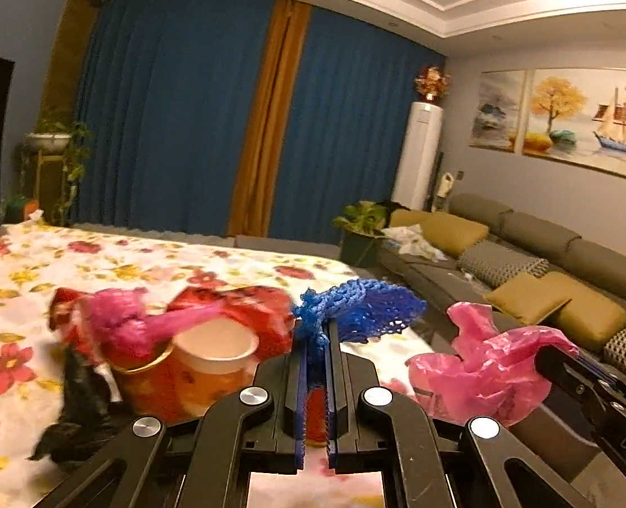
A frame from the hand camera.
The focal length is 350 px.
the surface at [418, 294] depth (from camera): 2.089 m.
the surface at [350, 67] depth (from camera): 3.044 m.
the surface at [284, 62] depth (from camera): 2.849 m.
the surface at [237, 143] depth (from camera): 2.983 m.
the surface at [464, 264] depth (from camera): 2.328 m.
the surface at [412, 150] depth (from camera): 3.278 m.
